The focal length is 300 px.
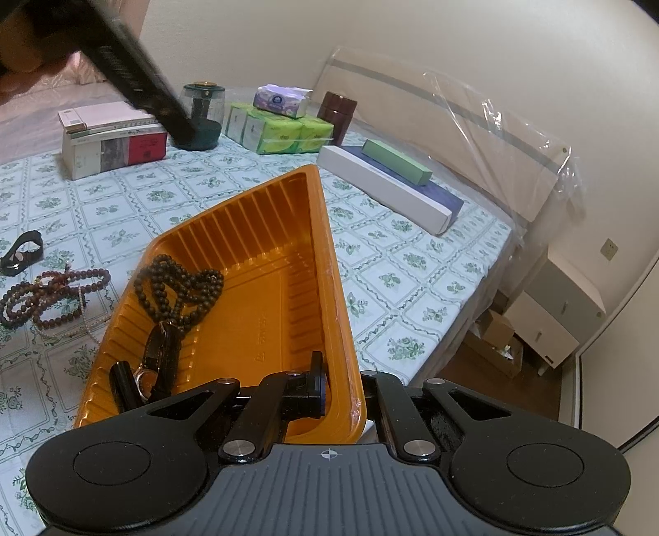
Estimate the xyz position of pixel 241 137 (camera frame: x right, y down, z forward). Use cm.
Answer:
(-22.3, -37.7, 69.9)

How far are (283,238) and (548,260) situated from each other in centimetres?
123.3

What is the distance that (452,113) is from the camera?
1299 millimetres

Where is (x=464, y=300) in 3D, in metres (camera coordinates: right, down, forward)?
(0.215, 0.023, 0.459)

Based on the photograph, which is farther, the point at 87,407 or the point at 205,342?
the point at 205,342

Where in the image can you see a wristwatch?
(161,355)

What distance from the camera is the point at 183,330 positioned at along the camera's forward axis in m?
0.253

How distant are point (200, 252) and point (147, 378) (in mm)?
155

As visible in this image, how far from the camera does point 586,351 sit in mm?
1206

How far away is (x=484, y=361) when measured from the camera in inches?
46.24

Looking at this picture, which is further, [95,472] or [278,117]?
[278,117]

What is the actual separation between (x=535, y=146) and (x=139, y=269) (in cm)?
157.5

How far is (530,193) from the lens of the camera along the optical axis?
1190 mm

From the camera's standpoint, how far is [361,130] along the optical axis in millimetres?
1477

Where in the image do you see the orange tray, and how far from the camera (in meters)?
[330,264], 0.144 meters

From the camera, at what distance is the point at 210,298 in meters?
0.280

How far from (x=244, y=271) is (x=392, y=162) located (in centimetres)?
58.9

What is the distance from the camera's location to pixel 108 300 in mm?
260

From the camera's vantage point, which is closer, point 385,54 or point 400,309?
point 400,309
